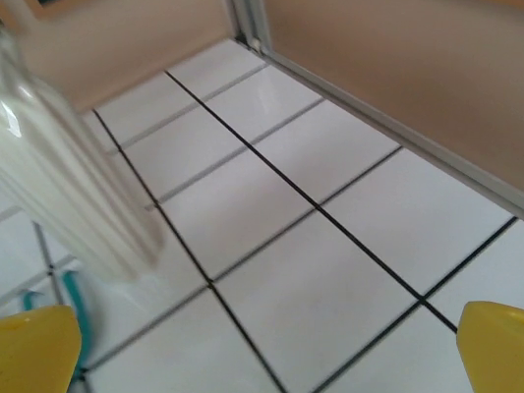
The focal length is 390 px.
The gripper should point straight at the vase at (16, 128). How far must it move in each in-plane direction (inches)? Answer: 4.7 left and 0.5 up
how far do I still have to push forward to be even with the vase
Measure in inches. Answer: 4.3
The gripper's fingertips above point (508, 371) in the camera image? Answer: yes
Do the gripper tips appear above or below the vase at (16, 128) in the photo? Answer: below
